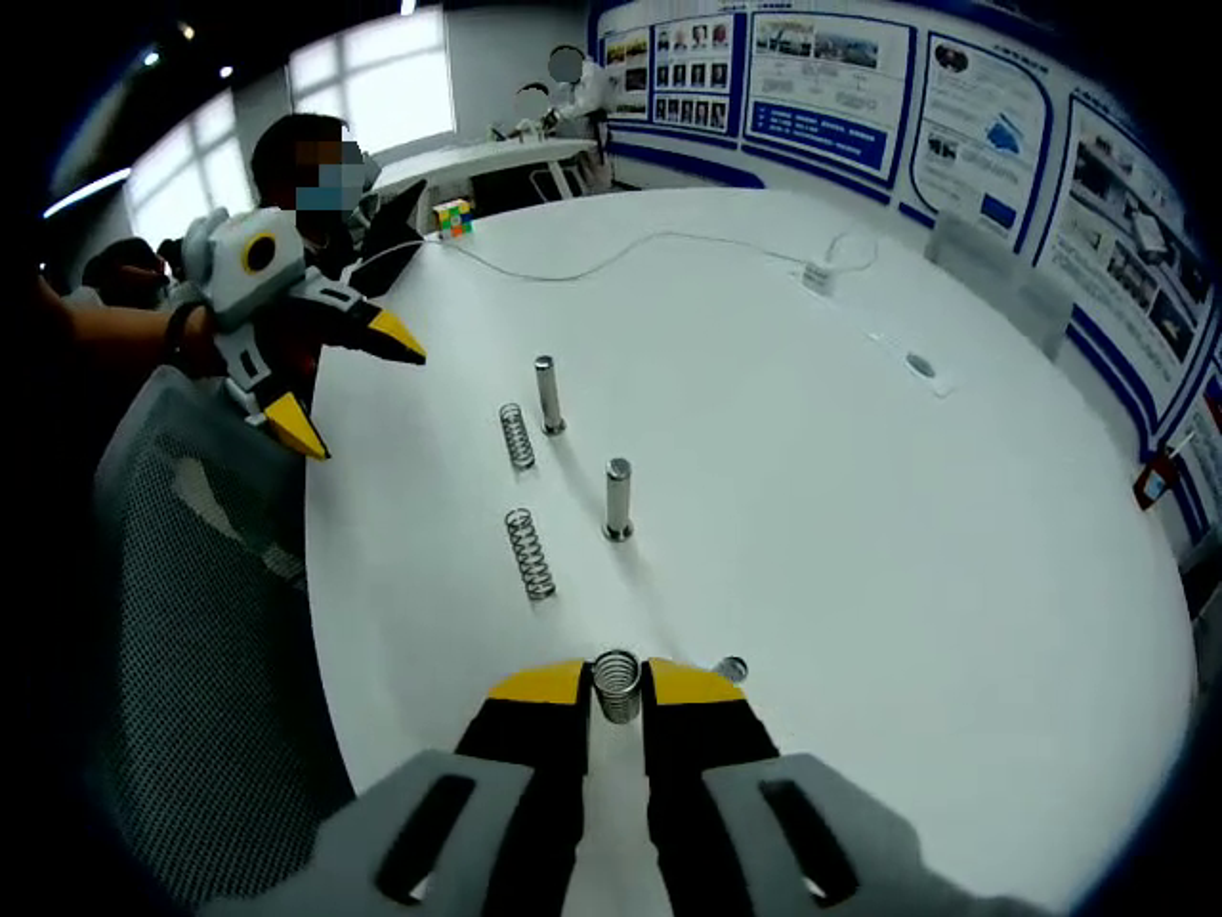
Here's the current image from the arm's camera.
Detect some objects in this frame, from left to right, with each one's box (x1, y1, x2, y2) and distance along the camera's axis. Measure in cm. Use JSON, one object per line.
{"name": "black laptop", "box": [348, 180, 428, 298], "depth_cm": 45.1}
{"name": "colorful puzzle cube", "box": [433, 199, 474, 239], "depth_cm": 54.6}
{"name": "silver metal pin", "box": [535, 355, 567, 436], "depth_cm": 23.3}
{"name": "silver metal pin", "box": [603, 457, 634, 543], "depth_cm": 21.8}
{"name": "white power adapter", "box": [802, 260, 836, 296], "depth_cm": 41.0}

